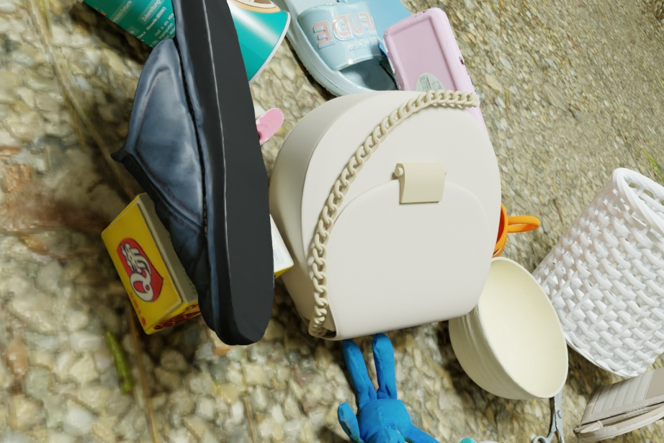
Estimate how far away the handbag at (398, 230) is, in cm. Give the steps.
Edges: (388, 90), (387, 331)
Physical size ≈ 21.4 cm
Apparent size = √((388 − 387)² + (331 − 90)²) = 241 px
Focal length ≈ 660 px
Distance = focal length × physical size ÷ apparent size = 660 × 21.4 ÷ 241 = 58.6 cm
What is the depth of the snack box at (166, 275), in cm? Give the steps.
Edges: (124, 289), (272, 218)
Physical size ≈ 12.1 cm
Apparent size = √((272 − 124)² + (289 − 218)²) = 164 px
Distance = focal length × physical size ÷ apparent size = 660 × 12.1 ÷ 164 = 48.7 cm
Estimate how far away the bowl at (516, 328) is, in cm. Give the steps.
Edges: (510, 258), (510, 399)
Physical size ≈ 15.0 cm
Apparent size = 399 − 258 = 141 px
Distance = focal length × physical size ÷ apparent size = 660 × 15.0 ÷ 141 = 70.2 cm
